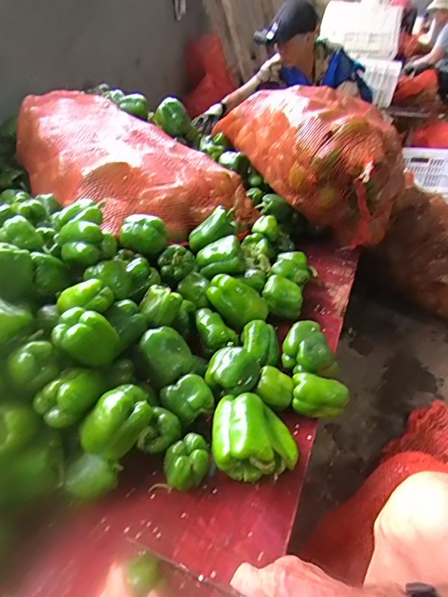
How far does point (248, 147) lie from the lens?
3.499 ft

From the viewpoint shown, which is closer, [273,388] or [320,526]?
[273,388]

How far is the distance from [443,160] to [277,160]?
1728mm

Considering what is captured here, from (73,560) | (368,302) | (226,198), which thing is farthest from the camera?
(368,302)

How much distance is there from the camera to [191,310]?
75.2 cm

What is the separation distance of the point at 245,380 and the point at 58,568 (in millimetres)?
335

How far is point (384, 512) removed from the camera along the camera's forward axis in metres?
0.437

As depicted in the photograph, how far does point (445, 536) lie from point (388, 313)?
102.7 centimetres

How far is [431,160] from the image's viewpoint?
2.205 m

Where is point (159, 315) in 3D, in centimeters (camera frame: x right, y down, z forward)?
(-10.7, 2.8, 65.5)

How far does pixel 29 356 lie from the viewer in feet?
1.627

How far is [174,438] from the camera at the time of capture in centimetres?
54.6

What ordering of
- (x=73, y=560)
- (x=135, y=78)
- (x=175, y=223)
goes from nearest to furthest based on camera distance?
(x=73, y=560), (x=175, y=223), (x=135, y=78)

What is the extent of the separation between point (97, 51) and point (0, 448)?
61.56 inches

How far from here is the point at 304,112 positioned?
2.919ft

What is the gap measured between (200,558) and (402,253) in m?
1.145

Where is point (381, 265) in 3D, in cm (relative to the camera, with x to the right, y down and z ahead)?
(52.7, -10.9, 133.2)

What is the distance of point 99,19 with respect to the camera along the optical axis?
4.909 feet

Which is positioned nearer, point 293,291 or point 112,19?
point 293,291

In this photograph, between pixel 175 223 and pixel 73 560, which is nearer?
pixel 73 560

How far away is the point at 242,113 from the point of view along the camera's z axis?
113.0cm

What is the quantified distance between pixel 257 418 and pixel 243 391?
0.214 ft

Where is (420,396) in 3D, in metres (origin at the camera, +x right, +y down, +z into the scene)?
(0.519, 0.259, 1.054)
